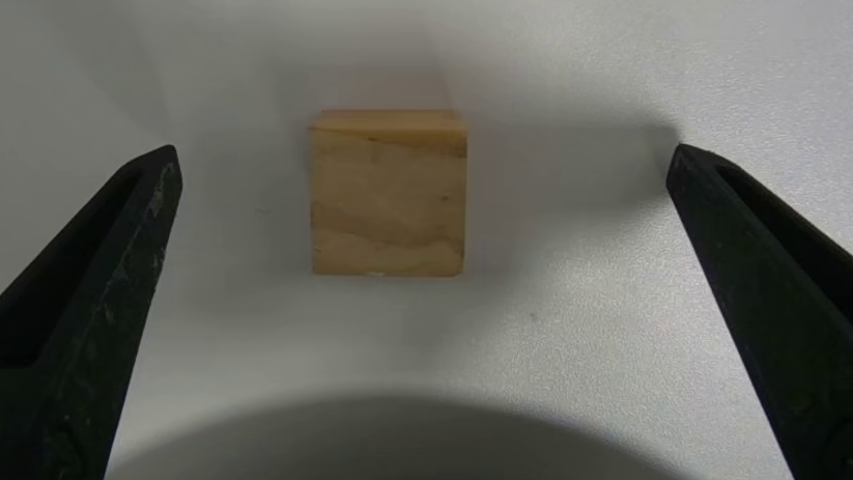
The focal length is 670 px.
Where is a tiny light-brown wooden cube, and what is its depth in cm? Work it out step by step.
Pixel: (388, 194)
Edge pixels: (309, 193), (466, 193)
Apparent size = 466 − 309 = 157 px
Actual size ≈ 2.5 cm
Depth = focal length × actual size / apparent size = 670 × 2.5 / 157 = 10.7 cm
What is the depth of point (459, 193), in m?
0.106
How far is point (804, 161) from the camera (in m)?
0.129
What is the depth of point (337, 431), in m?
0.147
